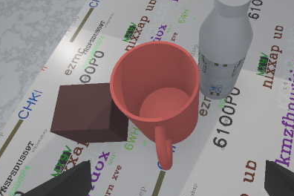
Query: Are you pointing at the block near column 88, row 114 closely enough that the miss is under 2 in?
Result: no
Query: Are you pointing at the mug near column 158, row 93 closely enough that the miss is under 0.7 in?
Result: no
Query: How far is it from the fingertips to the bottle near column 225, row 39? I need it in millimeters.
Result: 126
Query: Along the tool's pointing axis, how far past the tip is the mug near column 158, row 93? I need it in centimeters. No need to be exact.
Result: 20
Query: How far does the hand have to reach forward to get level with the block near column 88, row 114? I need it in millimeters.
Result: 117
